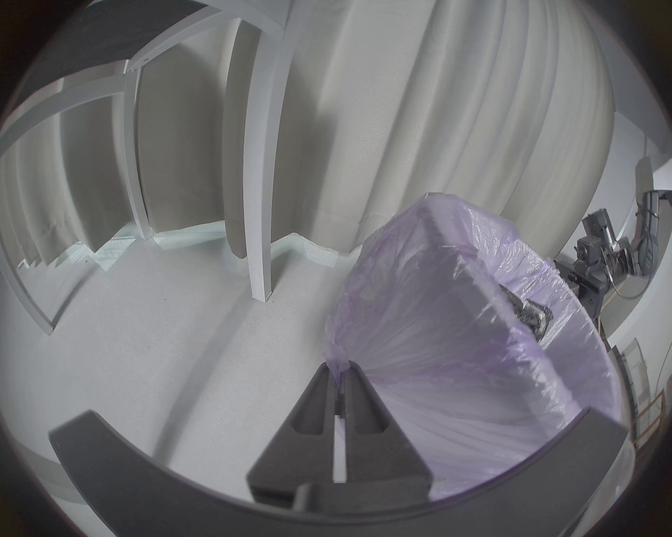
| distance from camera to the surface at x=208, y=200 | 347 mm. |
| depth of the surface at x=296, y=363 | 235 mm. |
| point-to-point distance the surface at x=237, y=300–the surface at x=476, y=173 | 576 mm. |
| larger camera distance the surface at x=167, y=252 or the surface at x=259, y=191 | The surface at x=167, y=252. |
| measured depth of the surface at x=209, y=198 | 344 mm. |
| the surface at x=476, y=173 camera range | 330 mm. |
